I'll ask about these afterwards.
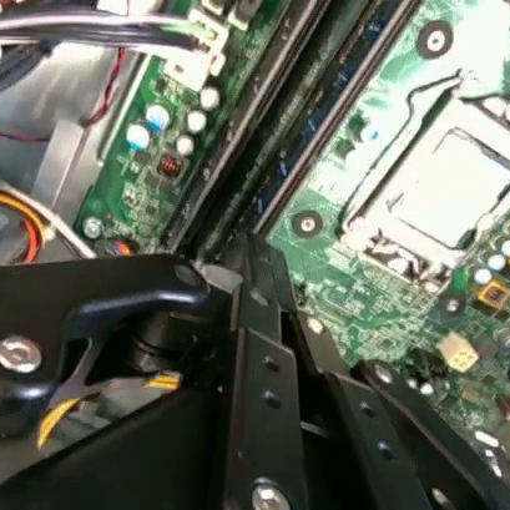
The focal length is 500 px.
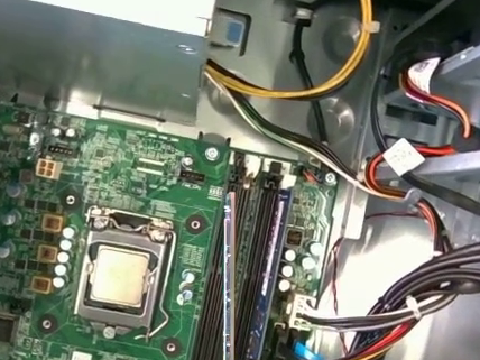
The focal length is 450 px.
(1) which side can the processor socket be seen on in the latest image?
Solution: left
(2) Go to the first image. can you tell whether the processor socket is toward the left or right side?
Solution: right
